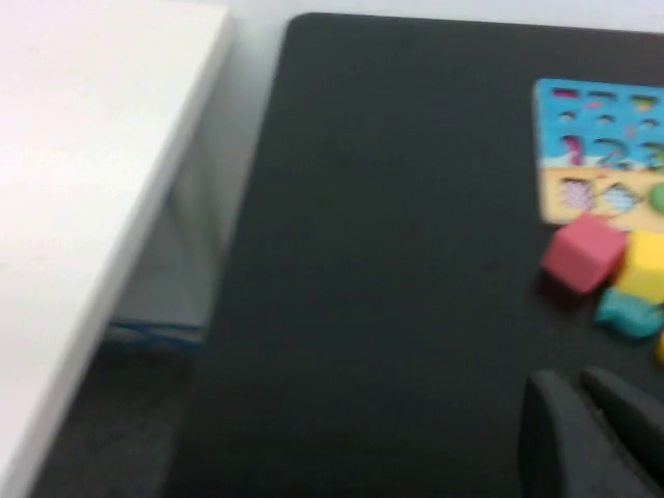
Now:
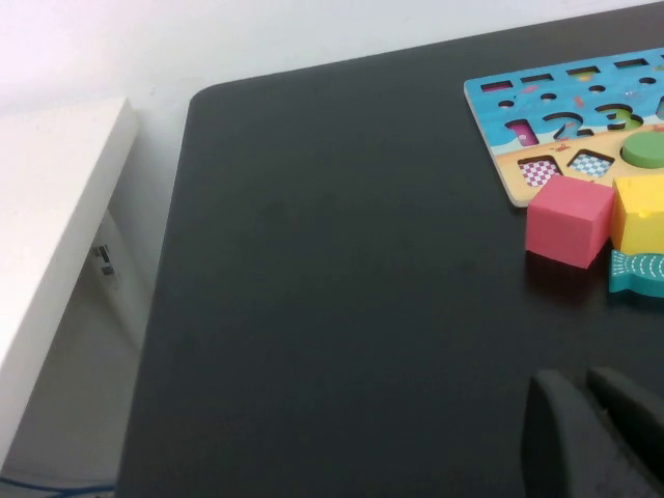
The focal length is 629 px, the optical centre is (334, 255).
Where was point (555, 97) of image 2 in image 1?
[612, 120]
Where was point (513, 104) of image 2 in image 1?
[574, 117]
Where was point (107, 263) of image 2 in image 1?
hidden
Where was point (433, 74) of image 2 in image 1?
[512, 60]
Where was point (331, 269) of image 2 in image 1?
[383, 237]
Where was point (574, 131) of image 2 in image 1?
[617, 161]
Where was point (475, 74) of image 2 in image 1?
[551, 73]
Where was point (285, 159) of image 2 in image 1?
[363, 117]
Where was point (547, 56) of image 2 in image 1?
[619, 72]
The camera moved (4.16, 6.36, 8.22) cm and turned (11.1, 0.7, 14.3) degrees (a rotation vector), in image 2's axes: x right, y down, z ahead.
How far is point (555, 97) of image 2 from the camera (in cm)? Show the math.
In image 1: (612, 120)
Lens distortion: small
With the camera's turn undone = (612, 120) rotated by (-11.1, -0.7, -14.3) degrees = (569, 182)
Parallax in y = 182 − 97 = 85 px
Pixels from centre = 182 − 255 = -73 px
Depth = (focal length × move down − pixels from centre × move ahead) / parallax = (629 × 6.36 − (-73) × 8.22) / 85 = (4000.44 − (-600.06)) / 85 = 4600.5 / 85 = 54.1 cm
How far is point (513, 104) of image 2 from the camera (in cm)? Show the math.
In image 1: (574, 117)
Lens distortion: small
With the camera's turn undone = (574, 117) rotated by (-11.1, -0.7, -14.3) degrees = (533, 188)
Parallax in y = 188 − 104 = 84 px
Pixels from centre = 188 − 255 = -67 px
Depth = (focal length × move down − pixels from centre × move ahead) / parallax = (629 × 6.36 − (-67) × 8.22) / 84 = (4000.44 − (-550.74)) / 84 = 4551.18 / 84 = 54.2 cm
